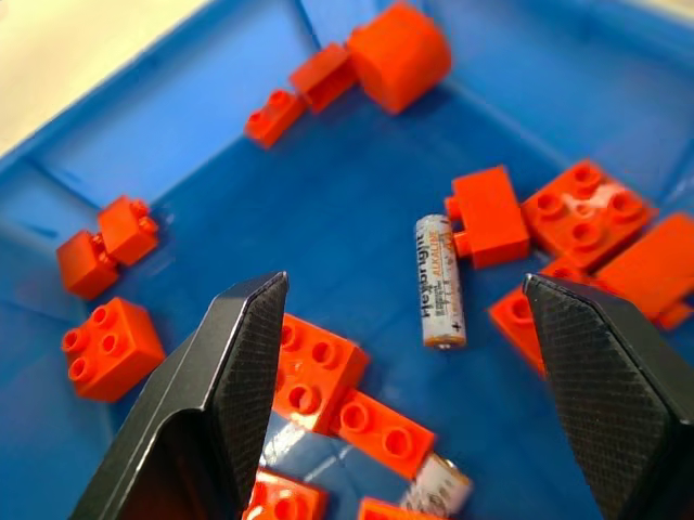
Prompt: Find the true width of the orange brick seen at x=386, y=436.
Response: 0.015 m

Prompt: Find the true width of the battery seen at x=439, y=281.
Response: 0.014 m

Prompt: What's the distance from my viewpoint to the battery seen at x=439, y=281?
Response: 0.150 m

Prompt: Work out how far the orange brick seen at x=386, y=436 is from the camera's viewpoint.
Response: 0.131 m

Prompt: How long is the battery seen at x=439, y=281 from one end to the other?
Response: 0.050 m

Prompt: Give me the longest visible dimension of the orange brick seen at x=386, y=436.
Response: 0.030 m

